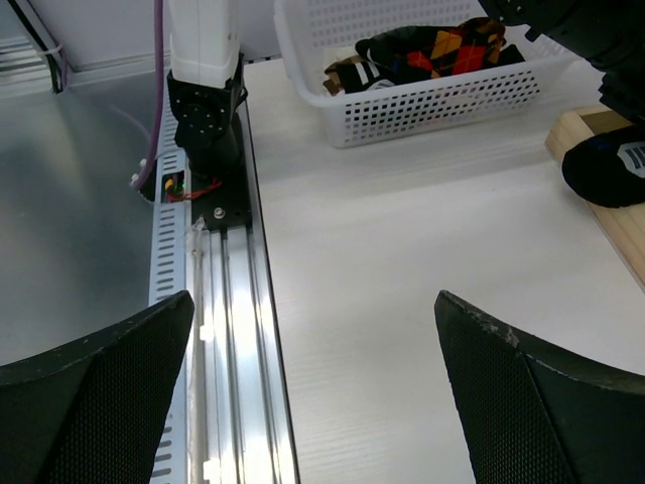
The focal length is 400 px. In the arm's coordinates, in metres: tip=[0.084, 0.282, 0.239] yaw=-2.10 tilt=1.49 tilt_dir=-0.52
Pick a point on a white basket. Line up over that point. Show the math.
White basket: at (443, 106)
Going straight down, the gripper lands at: (333, 423)
Error right in the picture: about 0.140 m
Error up in the picture: about 0.335 m
Picture right, in the arm's axes = (cos(yaw), sin(yaw)) = (cos(-2.10), sin(-2.10)) = (-0.505, -0.863)
Picture up, in the arm's axes = (-sin(yaw), cos(yaw)) = (0.863, -0.505)
Move = error right * picture right + error up * picture up = 0.140 * (-0.505, -0.863) + 0.335 * (0.863, -0.505) = (0.218, -0.290) m
New position = tip + move = (0.084, 0.282) + (0.218, -0.290) = (0.302, -0.008) m
Distance to move = sqrt(0.218^2 + (-0.290)^2) = 0.363 m
Lined up already (within 0.02 m)? 0.363 >= 0.02, so no
